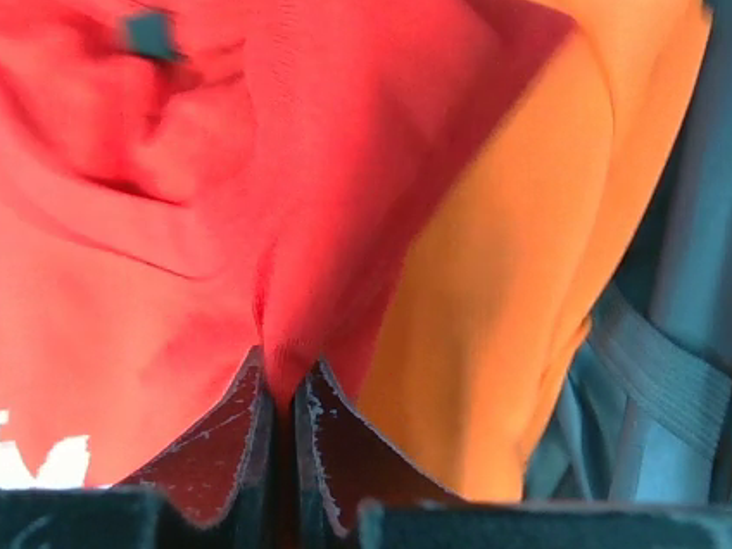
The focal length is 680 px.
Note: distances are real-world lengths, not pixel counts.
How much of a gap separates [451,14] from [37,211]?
0.144m

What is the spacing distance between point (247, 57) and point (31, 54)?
71mm

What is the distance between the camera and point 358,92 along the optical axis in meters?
0.152

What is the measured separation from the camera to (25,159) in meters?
0.204

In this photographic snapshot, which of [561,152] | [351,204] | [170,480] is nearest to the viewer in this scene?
[170,480]

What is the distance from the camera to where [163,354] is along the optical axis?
208 millimetres

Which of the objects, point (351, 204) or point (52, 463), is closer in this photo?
point (351, 204)

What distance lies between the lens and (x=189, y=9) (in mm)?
192

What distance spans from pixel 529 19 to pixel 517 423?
0.366 feet

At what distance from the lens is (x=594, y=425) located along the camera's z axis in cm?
24.9

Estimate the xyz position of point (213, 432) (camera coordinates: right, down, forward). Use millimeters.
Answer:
(-22, 22, 94)

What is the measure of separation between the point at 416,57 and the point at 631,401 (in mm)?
124

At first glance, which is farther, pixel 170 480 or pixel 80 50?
pixel 80 50

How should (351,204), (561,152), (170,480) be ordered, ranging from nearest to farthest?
(170,480) → (351,204) → (561,152)

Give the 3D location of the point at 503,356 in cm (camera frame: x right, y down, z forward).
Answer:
(3.9, 2.3, 19.7)

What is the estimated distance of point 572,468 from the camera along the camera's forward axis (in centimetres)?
25.1

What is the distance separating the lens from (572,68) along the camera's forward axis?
0.598ft

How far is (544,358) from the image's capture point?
8.00 inches

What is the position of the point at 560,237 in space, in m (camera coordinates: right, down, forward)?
(0.053, -0.010, 0.192)

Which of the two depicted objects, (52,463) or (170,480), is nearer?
(170,480)

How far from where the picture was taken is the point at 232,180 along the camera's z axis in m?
0.189

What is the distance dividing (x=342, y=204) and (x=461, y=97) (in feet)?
0.130

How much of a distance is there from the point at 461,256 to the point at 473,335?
23 mm
